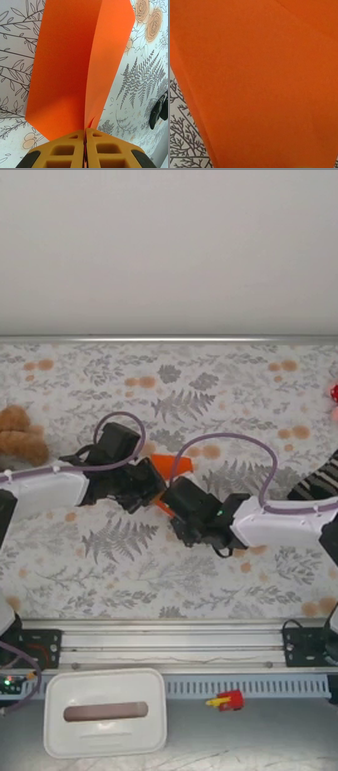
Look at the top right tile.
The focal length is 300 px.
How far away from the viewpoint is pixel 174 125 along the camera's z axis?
105 mm

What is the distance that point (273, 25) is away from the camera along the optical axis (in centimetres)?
9.3

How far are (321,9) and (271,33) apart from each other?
0.021 meters

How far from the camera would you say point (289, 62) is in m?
0.095

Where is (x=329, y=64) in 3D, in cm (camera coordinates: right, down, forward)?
(2.6, -0.7, 10.2)

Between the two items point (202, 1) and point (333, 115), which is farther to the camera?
point (333, 115)

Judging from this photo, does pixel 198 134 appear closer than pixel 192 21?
No

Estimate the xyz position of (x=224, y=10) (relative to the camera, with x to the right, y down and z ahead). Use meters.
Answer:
(-0.009, -0.021, 0.085)

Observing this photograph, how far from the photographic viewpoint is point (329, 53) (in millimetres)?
101

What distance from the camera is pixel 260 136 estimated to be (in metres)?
0.092

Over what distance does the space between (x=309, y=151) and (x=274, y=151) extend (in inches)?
0.52

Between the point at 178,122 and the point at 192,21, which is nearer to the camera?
the point at 192,21

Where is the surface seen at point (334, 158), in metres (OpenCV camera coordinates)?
(0.029, 0.027, 0.106)

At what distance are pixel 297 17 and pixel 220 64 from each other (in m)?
0.031

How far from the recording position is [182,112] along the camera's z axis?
0.105m

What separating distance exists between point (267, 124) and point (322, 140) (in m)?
0.023

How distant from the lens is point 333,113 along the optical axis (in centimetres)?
10.3

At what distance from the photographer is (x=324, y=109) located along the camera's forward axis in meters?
0.101

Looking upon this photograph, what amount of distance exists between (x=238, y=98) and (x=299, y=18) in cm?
3.4

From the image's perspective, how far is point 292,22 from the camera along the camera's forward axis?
3.79 inches
